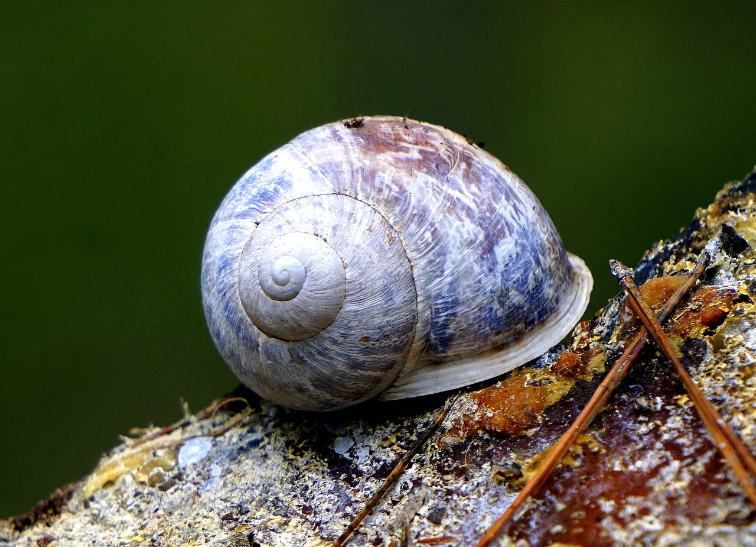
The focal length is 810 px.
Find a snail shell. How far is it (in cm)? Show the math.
Location: (383, 268)
Edge pixels: (202, 274), (580, 262)
Apparent span = √((580 − 202)² + (274 − 262)²) = 378 px
Actual span ≈ 3.1 cm
Distance = focal length × actual span ÷ apparent span = 810 × 3.1 ÷ 378 = 6.6 cm
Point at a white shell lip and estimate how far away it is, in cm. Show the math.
Location: (505, 354)
Edge pixels: (378, 398), (593, 287)
Apparent span = √((593 − 378)² + (398 − 287)²) = 242 px
Actual span ≈ 2.0 cm
Distance = focal length × actual span ÷ apparent span = 810 × 2.0 ÷ 242 = 6.7 cm
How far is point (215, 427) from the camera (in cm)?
7.9
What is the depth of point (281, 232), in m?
0.065
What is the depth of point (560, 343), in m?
0.069
